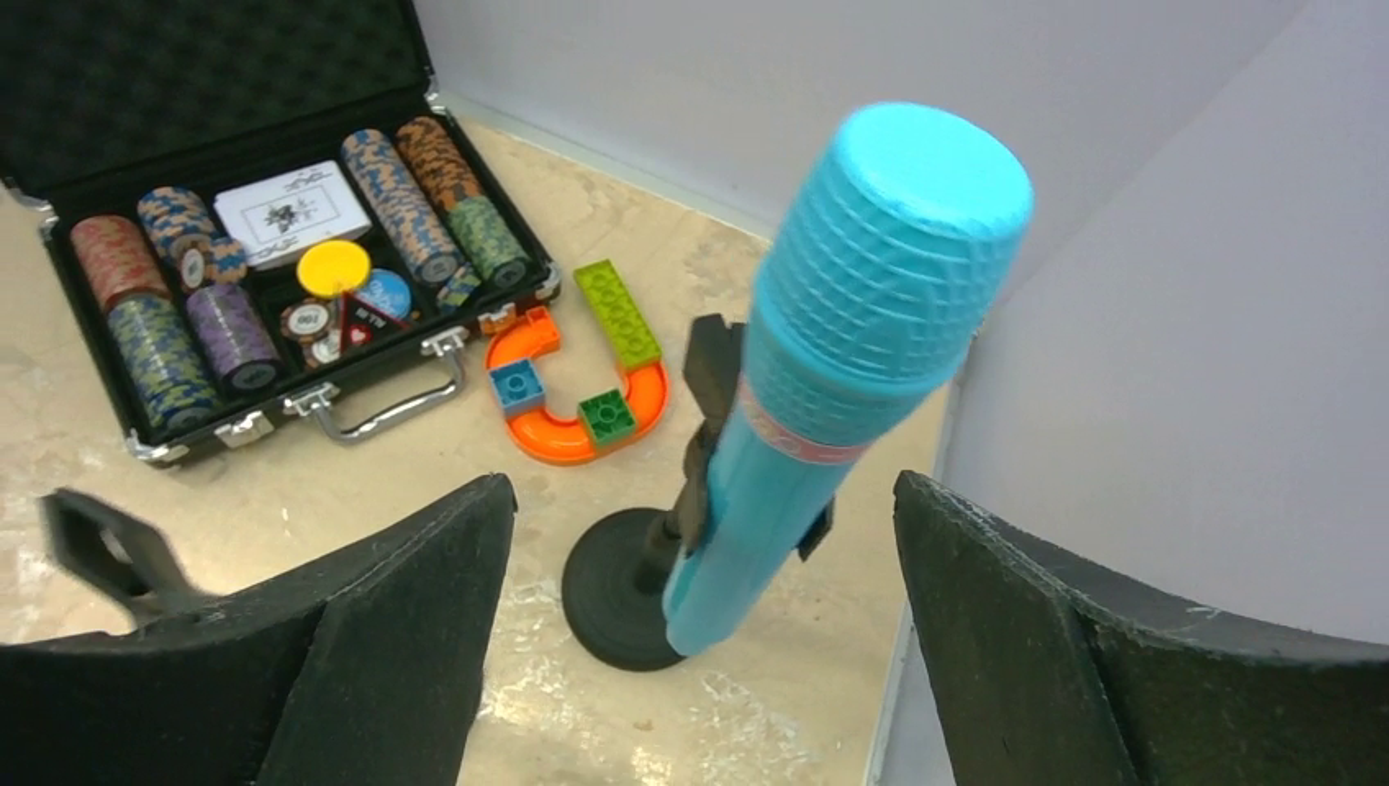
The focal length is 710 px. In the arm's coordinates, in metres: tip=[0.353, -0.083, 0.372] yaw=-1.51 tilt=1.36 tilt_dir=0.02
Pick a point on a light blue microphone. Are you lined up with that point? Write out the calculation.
Light blue microphone: pixel (904, 228)
Spot straight below the gripper: (597, 731)
Error right in the picture: about 0.022 m
Error up in the picture: about 0.028 m
Picture right, in the arm's axes = (cos(yaw), sin(yaw)) = (cos(-1.51), sin(-1.51)) = (0.061, -0.998)
Picture up, in the arm's axes = (-sin(yaw), cos(yaw)) = (0.998, 0.061)
Move = error right * picture right + error up * picture up = 0.022 * (0.061, -0.998) + 0.028 * (0.998, 0.061) = (0.029, -0.020) m
Goal = tip + move = (0.353, -0.083) + (0.029, -0.020) = (0.382, -0.103) m
Distance to move = sqrt(0.029^2 + (-0.020)^2) = 0.035 m
Lined up (within 0.02 m)? 0.035 >= 0.02, so no
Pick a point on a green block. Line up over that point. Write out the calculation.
Green block: pixel (629, 334)
Spot straight below the gripper: (597, 731)
Error right in the picture: about 0.000 m
Error up in the picture: about 0.274 m
Picture right, in the arm's axes = (cos(yaw), sin(yaw)) = (cos(-1.51), sin(-1.51)) = (0.061, -0.998)
Picture up, in the arm's axes = (-sin(yaw), cos(yaw)) = (0.998, 0.061)
Move = error right * picture right + error up * picture up = 0.000 * (0.061, -0.998) + 0.274 * (0.998, 0.061) = (0.273, 0.017) m
Goal = tip + move = (0.353, -0.083) + (0.273, 0.017) = (0.626, -0.066) m
Distance to move = sqrt(0.273^2 + 0.017^2) = 0.274 m
Lined up before moving (within 0.02 m)? 0.274 >= 0.02, so no
